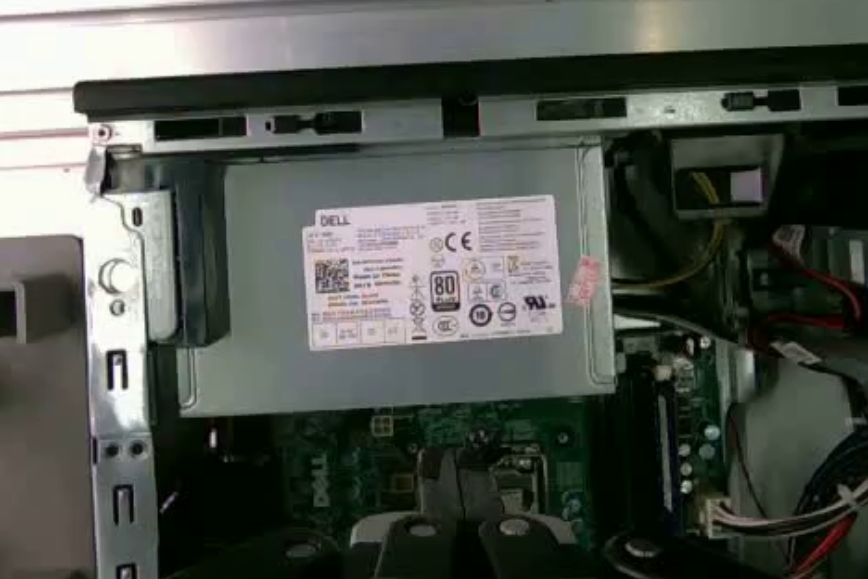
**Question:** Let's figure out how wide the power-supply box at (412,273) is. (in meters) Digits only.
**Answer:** 0.078

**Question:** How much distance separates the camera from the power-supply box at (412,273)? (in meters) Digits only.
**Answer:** 0.224

